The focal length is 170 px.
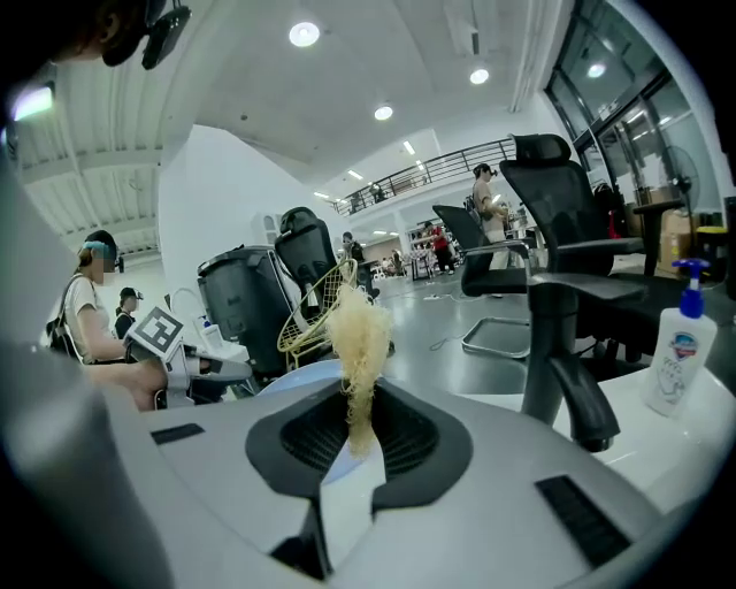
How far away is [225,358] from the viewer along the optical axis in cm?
54.6

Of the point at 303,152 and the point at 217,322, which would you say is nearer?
the point at 217,322

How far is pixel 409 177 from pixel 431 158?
3.014 ft

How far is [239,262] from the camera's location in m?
1.02

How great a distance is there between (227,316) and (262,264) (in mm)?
462

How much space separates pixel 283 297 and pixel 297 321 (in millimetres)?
225

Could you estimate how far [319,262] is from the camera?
108.1 centimetres

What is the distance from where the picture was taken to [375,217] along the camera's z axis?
18.312ft

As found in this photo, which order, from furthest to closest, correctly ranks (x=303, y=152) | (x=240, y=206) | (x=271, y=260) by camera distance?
(x=303, y=152)
(x=240, y=206)
(x=271, y=260)

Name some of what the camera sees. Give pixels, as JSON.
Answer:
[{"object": "soap bottle", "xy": [680, 351]}, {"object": "plate", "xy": [301, 374]}, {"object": "sponge", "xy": [359, 333]}]

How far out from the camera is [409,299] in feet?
8.90

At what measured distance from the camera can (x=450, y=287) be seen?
2.76 m

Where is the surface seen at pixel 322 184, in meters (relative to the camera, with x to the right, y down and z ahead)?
(-1.783, -4.370, 6.123)

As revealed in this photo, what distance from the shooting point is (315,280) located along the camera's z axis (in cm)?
113.0

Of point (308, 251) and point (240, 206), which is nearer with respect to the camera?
point (308, 251)

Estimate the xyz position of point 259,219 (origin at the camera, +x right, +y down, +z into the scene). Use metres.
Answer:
(-1.603, -1.119, 2.217)

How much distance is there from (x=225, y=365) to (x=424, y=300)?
8.126ft

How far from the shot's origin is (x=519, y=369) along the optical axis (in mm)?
691
